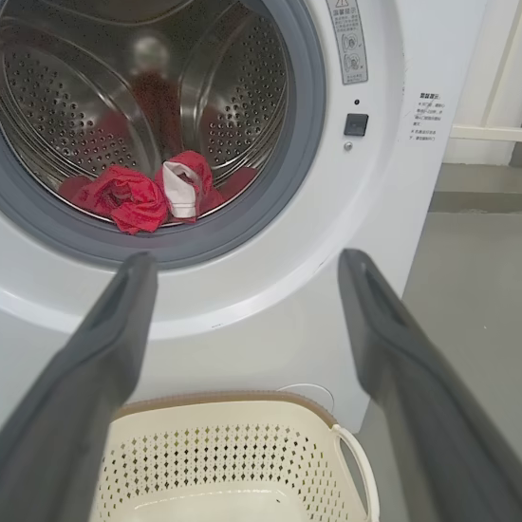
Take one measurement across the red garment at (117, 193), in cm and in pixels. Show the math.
Real span ~ 6.4 cm
Edges: (106, 215), (131, 170)
Span in pixels = sqrt((131 - 106)**2 + (215 - 170)**2) = 51 px
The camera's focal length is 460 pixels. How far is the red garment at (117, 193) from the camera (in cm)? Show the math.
Depth = focal length * real span / span in pixels = 460 * 6.4 / 51 = 57.7 cm
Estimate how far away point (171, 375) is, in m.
0.560
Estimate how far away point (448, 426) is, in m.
0.064
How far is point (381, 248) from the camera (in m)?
0.524
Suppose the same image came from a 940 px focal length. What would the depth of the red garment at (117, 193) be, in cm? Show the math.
Depth = focal length * real span / span in pixels = 940 * 6.4 / 51 = 118.0 cm
